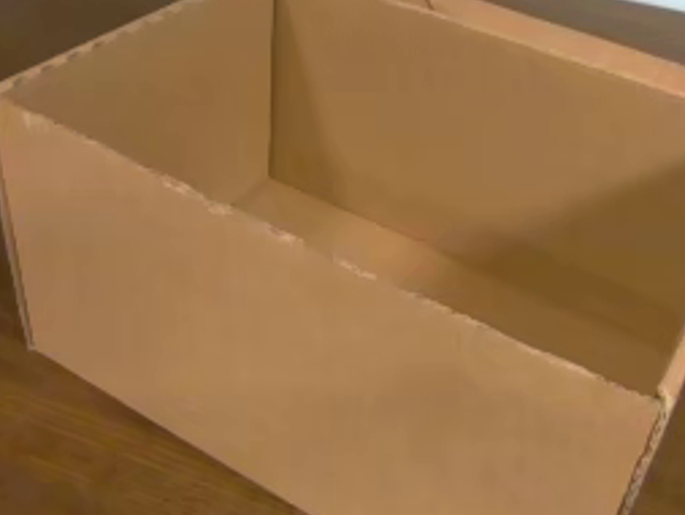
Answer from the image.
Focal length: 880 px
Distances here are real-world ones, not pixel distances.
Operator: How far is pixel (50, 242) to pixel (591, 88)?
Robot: In the real scene, pixel (50, 242) and pixel (591, 88) are separated by 17.5 centimetres, point to point.
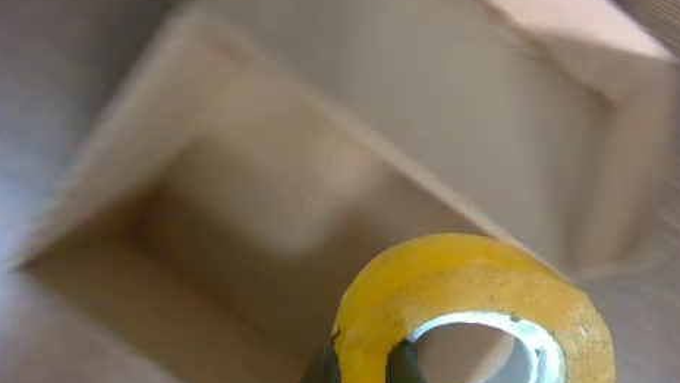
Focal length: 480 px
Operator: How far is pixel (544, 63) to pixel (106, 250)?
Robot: In the real scene, pixel (544, 63) and pixel (106, 250) are separated by 28.4 centimetres, point to point.
